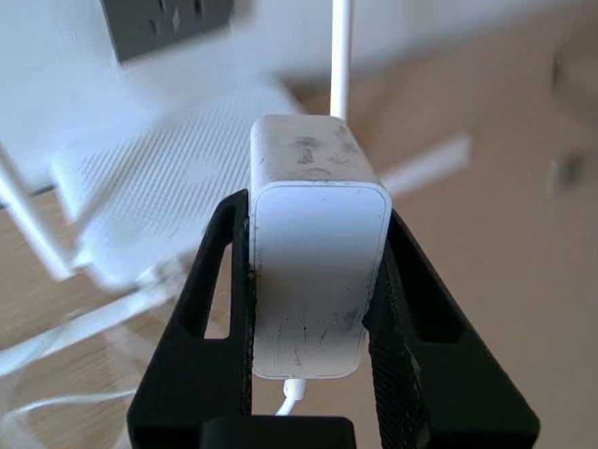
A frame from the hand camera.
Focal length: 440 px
[request] Does the spot at <537, 154> or the adapter near <317, 248> sit farther from the camera? Answer in a sentence.
[reply] Of the spot at <537, 154> and the adapter near <317, 248>, the more remote from the camera is the spot at <537, 154>.
[request] Give the depth of the spot at <408, 354> relative to the camera. No need to be exact. Answer in a sentence.
[reply] Seen from the camera, the spot at <408, 354> lies at a depth of 8 cm.
[request] Please tell me the depth of the spot at <77, 34> as seen from the camera. No need to be exact. Answer in a sentence.
[reply] Relative to the camera, the spot at <77, 34> sits at a depth of 26 cm.
